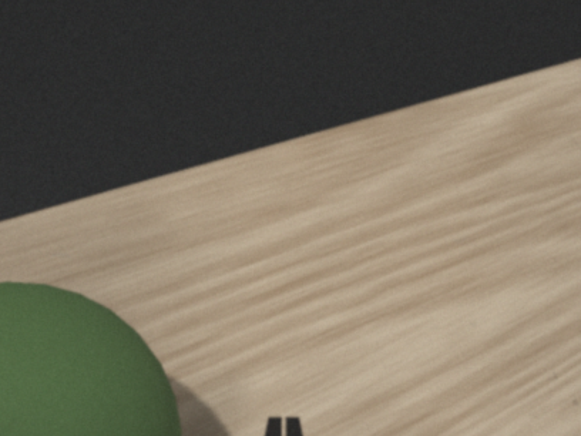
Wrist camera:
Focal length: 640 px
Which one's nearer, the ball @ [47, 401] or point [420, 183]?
the ball @ [47, 401]
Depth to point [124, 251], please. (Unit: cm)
roughly 18.5 centimetres
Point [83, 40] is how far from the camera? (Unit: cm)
roughly 110.0 centimetres
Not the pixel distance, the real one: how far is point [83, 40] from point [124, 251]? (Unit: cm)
roughly 101.4 centimetres
